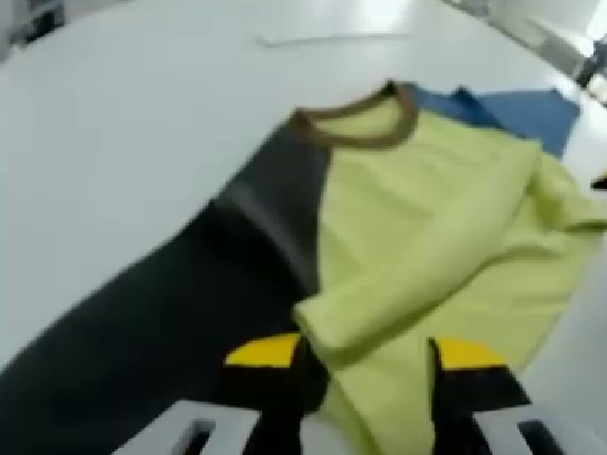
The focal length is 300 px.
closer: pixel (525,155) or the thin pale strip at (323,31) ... pixel (525,155)
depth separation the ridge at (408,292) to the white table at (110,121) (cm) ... 9.8
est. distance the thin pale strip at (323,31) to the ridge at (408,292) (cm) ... 41.3
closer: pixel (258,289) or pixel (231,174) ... pixel (258,289)
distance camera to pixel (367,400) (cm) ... 13.0
